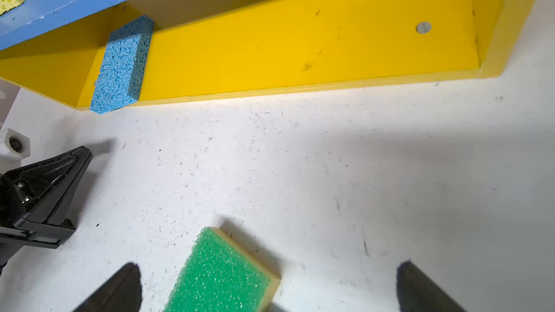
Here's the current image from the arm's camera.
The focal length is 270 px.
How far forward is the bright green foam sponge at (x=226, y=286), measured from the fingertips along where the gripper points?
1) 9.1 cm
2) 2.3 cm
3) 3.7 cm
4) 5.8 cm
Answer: 4) 5.8 cm
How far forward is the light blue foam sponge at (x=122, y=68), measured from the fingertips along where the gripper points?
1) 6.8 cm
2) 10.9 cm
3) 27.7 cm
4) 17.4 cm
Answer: 3) 27.7 cm
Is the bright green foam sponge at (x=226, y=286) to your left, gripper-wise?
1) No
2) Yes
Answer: 2) Yes
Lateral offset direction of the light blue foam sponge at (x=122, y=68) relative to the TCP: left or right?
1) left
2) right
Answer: 1) left
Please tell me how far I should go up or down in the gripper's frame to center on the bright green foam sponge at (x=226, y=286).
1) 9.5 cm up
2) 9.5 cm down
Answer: 2) 9.5 cm down
